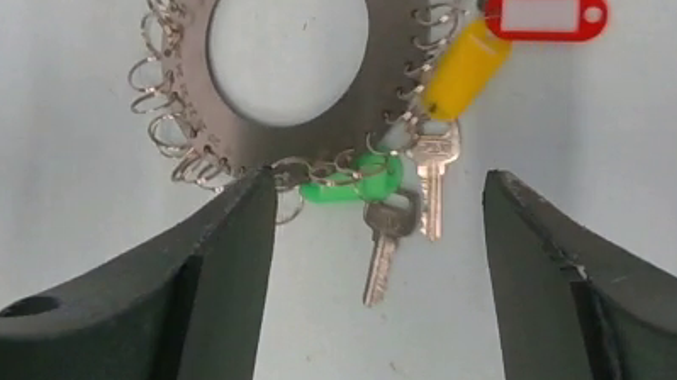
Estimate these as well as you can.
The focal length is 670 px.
Which horizontal direction in the frame leads the red plastic tag at (521, 12) to the green plastic tag at (370, 189)? -> left
Considering only the image's vertical axis, to reach the red plastic tag at (521, 12), which way does the green plastic tag at (370, 189) need to move? -> up
